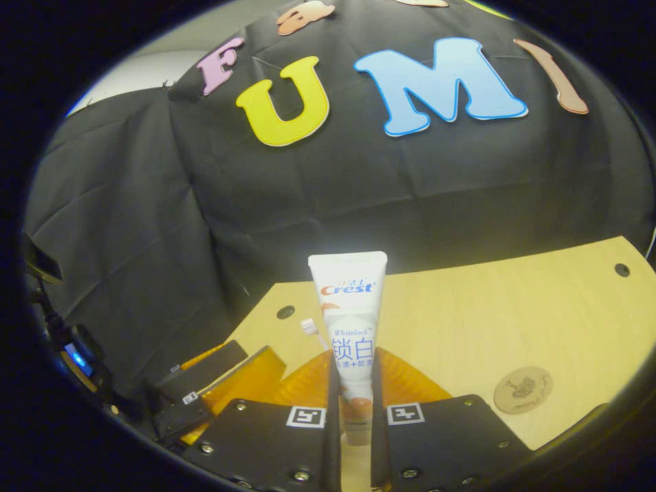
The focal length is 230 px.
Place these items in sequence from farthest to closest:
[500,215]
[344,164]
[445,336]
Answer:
1. [344,164]
2. [500,215]
3. [445,336]

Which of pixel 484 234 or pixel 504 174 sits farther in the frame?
pixel 484 234

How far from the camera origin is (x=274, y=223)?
0.700m

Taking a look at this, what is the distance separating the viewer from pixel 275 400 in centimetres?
7.1

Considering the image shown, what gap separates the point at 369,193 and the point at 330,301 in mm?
476

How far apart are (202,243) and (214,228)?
10.2 cm

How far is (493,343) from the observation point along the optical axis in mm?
248

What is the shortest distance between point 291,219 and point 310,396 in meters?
0.620

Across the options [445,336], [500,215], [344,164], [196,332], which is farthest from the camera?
[196,332]

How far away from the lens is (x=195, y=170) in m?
0.752

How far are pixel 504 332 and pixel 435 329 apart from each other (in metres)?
0.131

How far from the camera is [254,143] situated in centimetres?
60.3

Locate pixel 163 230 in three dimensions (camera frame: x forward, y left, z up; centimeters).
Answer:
(71.6, 67.4, 7.4)

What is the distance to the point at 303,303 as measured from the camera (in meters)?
0.591

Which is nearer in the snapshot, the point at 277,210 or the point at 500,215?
the point at 500,215

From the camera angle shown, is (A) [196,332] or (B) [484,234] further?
(A) [196,332]

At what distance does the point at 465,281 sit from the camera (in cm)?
41.9

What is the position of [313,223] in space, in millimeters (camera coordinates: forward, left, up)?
(640, 43, 75)

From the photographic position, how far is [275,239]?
72.3 centimetres

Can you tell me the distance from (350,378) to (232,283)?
3.079 ft

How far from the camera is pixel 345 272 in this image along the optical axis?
0.329 ft

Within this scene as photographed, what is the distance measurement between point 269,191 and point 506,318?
710 mm

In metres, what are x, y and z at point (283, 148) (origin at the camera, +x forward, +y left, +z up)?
(0.574, 0.136, 0.318)
